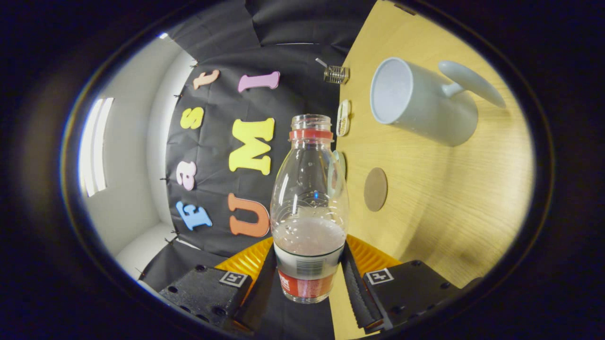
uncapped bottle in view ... yes
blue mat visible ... no
